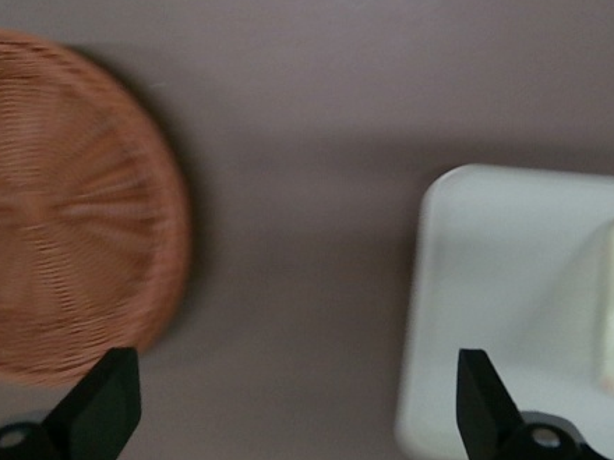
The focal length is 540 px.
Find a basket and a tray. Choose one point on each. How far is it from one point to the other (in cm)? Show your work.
Basket: at (25, 202), depth ≈ 47.1 cm
Tray: at (493, 299), depth ≈ 44.9 cm
Difference across the image ≈ 41.0 cm
Depth difference = 47.1 − 44.9 = 2.2 cm
Straight-line distance = √(difference across the image² + depth difference²) = √(41.0² + 2.2²) = 41.1 cm
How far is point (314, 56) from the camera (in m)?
0.424
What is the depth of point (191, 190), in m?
0.458
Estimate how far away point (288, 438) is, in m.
0.502
